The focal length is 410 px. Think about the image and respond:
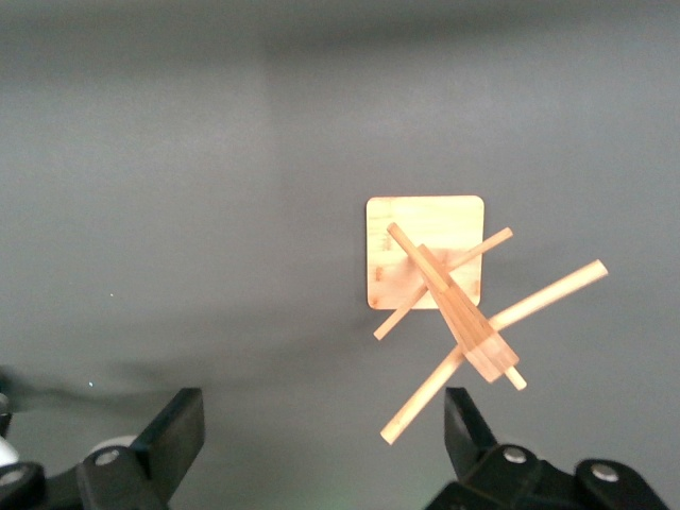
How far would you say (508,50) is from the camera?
21.18 inches

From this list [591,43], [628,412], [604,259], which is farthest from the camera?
[628,412]

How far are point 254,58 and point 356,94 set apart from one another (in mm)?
146

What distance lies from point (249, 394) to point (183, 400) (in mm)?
539

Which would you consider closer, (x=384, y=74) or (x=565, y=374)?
(x=384, y=74)

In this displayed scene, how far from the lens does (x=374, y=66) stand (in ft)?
1.800

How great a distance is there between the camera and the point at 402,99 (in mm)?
555

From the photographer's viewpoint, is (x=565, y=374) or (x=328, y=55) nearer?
(x=328, y=55)

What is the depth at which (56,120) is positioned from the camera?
57.8 cm

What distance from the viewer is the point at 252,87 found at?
0.560 meters

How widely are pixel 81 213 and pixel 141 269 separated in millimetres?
119

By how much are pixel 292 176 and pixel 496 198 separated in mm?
288

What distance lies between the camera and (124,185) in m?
0.591

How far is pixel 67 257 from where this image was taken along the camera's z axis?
2.017 feet

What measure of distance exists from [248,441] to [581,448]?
20.77 inches

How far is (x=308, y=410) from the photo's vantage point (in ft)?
2.118

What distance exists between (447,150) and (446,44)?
137 mm

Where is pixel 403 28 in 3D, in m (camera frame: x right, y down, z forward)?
(0.079, -0.301, 0.538)

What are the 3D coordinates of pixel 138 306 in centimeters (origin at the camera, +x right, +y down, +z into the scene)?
(-31.2, 7.6, 62.5)

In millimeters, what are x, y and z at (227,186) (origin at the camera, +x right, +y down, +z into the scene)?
(-164, -100, 586)

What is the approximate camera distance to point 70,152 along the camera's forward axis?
1.922 feet

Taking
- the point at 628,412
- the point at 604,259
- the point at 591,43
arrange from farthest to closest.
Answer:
1. the point at 628,412
2. the point at 604,259
3. the point at 591,43

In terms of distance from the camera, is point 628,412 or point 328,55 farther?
point 628,412
